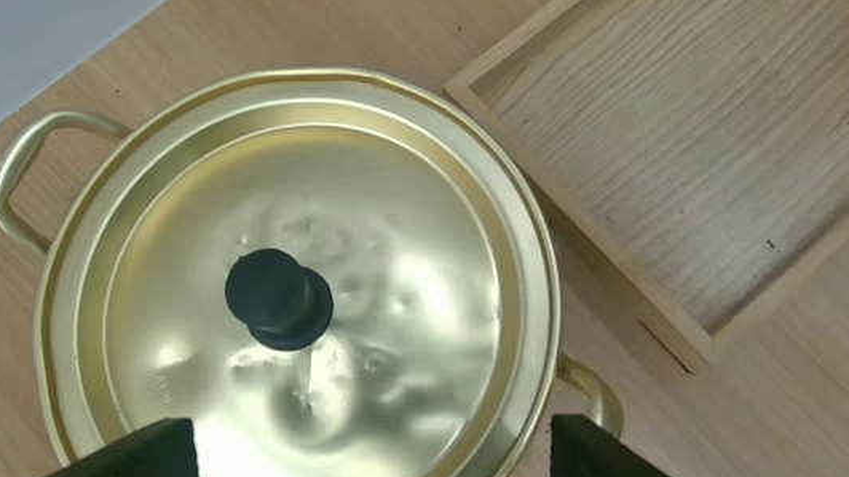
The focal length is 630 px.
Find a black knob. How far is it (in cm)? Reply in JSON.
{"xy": [280, 299], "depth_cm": 17.4}
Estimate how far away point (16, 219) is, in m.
0.209
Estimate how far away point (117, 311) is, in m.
0.209
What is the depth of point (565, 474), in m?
0.107
